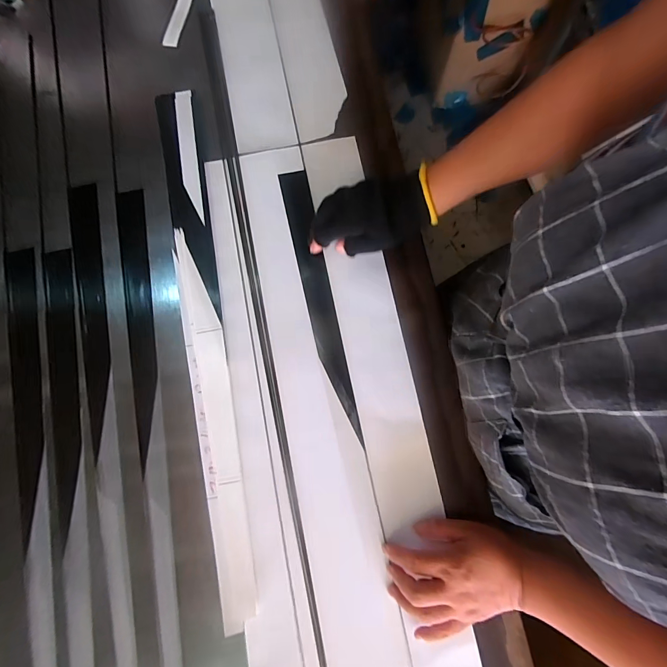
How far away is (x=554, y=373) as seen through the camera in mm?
207

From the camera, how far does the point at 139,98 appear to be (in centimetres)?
51.7

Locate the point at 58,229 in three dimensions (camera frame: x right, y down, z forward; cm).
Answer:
(-37.7, -14.2, 49.1)

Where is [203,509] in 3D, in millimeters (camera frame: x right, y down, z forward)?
(-151, 205, 418)

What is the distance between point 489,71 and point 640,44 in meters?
1.292

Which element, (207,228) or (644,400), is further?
(207,228)

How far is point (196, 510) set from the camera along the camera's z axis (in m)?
0.418

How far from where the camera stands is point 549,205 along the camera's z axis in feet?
0.714

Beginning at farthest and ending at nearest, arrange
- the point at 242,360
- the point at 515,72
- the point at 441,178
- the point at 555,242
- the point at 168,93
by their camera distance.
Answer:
the point at 515,72 → the point at 168,93 → the point at 242,360 → the point at 441,178 → the point at 555,242

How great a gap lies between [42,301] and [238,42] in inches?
18.84

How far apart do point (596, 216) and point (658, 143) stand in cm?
3.7

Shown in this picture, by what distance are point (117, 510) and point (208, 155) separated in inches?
18.84

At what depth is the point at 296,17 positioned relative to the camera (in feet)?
1.828

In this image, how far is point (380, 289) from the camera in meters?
0.466

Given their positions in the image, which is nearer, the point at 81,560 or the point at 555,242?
the point at 555,242

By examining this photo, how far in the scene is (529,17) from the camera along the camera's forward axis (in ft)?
3.529

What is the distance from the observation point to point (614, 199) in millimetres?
181

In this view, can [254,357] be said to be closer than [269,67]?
Yes

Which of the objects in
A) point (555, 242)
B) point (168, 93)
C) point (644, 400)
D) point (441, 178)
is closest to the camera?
point (644, 400)

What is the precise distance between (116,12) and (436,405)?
0.819 meters

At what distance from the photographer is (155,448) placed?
435mm

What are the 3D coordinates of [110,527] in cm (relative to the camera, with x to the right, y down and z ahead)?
(-26.0, 22.6, 41.7)

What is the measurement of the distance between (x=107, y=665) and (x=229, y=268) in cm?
47.4
